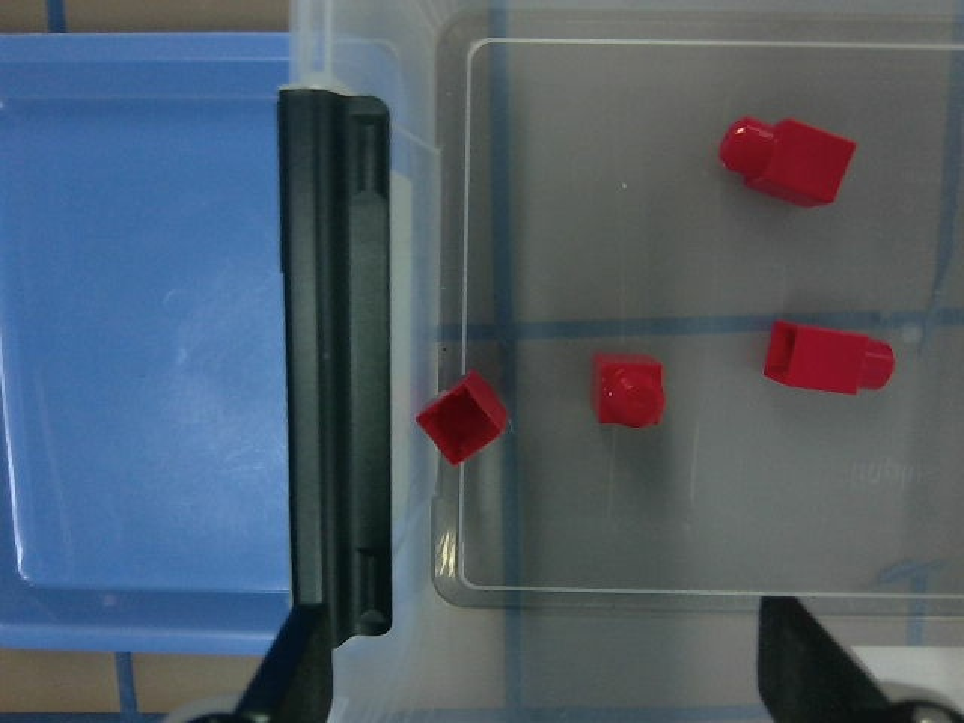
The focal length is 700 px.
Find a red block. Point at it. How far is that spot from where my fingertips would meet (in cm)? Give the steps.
Where the fingertips would meet: pixel (540, 614), depth ≈ 16.0 cm
Red block: pixel (794, 161), depth ≈ 33.7 cm
Ahead = object depth − fingertip depth = 33.7 − 16.0 = 17.7 cm
Right of the fingertips ≈ 13.7 cm
Down from the fingertips ≈ -15.5 cm
Straight-line distance = √(ahead² + right² + down²) = √(17.7² + 13.7² + (-15.5)²) = 27.2 cm
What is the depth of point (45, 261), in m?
0.389
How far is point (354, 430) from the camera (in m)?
0.225
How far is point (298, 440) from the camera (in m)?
0.222
